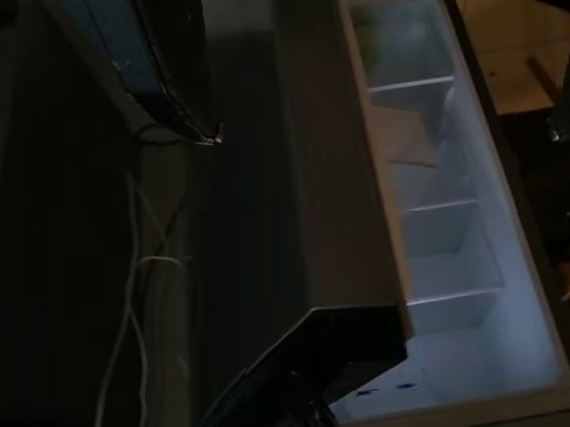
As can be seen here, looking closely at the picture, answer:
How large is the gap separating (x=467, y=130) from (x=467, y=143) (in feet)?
0.07

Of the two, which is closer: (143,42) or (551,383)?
(143,42)

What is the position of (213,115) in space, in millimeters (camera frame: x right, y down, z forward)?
(-13, -19, 106)

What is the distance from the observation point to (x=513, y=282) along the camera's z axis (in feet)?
2.87

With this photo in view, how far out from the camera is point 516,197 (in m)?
0.88

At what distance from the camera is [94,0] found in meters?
0.07

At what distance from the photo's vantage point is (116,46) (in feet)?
0.25

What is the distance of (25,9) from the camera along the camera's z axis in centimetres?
106.6

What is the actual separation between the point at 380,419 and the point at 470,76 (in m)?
0.62

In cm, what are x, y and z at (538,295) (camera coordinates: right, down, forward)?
(38.2, 12.4, 80.6)

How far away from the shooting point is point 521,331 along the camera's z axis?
85.2 centimetres

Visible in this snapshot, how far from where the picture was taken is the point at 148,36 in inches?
2.94

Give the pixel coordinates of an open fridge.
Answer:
(447, 218)

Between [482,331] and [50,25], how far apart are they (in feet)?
3.28

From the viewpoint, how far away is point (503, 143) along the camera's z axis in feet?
3.06

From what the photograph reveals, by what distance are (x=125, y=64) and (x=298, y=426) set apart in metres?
0.37
